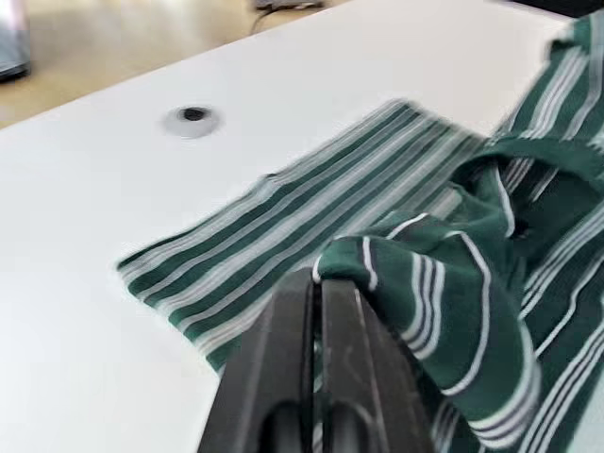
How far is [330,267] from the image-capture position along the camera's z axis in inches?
3.20

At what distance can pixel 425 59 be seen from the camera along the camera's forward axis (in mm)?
398

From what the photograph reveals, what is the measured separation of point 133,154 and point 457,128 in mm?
328

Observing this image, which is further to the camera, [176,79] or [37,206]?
[176,79]

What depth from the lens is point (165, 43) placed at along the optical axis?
16.67 inches

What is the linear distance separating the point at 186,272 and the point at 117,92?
0.893 ft

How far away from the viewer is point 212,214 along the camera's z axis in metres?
0.23

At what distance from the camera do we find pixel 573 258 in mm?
191

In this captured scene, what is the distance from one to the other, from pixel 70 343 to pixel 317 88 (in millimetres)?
343

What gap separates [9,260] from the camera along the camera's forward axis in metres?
0.20

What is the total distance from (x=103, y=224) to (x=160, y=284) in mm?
79

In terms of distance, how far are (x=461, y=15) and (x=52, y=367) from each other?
2.378 feet

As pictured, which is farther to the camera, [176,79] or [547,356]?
[176,79]

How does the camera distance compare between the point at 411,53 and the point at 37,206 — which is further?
the point at 411,53

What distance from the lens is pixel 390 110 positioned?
0.32m

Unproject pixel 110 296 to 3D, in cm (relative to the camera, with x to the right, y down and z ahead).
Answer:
(-13.0, 3.4, 18.9)

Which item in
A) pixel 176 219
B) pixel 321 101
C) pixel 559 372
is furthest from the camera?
pixel 321 101

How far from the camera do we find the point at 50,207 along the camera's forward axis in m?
0.23

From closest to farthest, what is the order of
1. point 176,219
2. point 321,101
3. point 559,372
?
point 559,372 < point 176,219 < point 321,101

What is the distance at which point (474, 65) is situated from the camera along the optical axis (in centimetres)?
39.6

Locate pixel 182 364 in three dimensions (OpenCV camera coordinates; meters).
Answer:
(-0.073, 0.070, 0.168)

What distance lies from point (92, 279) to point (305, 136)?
220 mm

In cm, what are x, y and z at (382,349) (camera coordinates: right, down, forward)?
(1.6, 2.2, 6.1)
